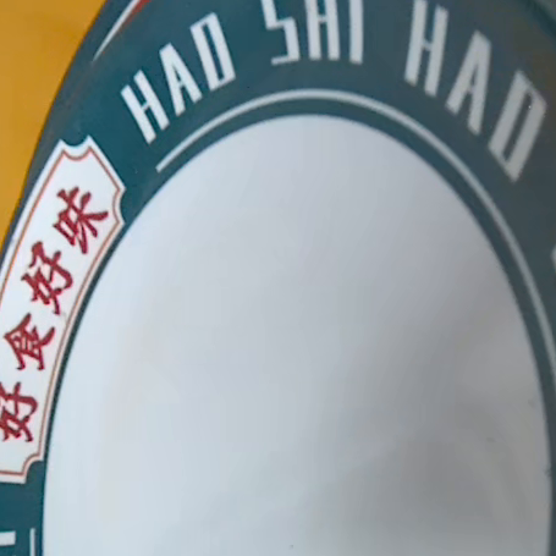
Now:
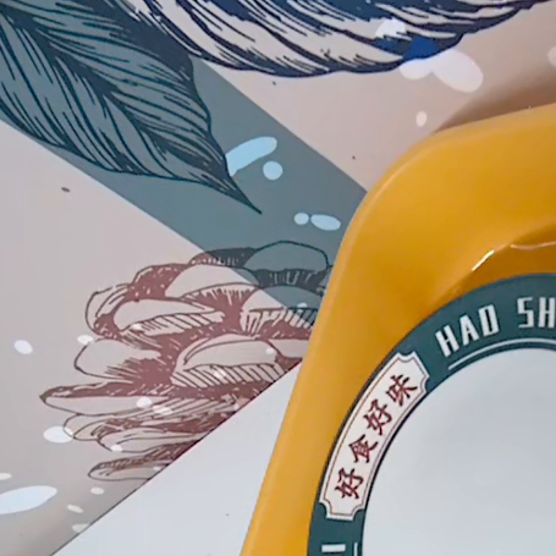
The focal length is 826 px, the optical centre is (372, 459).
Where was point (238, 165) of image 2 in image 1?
out of view
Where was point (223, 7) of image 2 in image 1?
out of view
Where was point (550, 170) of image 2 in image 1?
out of view
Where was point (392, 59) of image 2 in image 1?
out of view
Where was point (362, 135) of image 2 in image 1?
out of view
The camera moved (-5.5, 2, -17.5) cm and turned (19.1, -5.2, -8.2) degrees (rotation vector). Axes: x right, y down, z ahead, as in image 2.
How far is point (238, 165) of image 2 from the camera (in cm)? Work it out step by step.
Same point in image 1: out of view, so can't triangulate
Depth by eye ≈ 41.3 cm
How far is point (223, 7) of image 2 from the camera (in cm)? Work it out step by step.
Same point in image 1: out of view, so can't triangulate
Depth by eye ≈ 35.0 cm
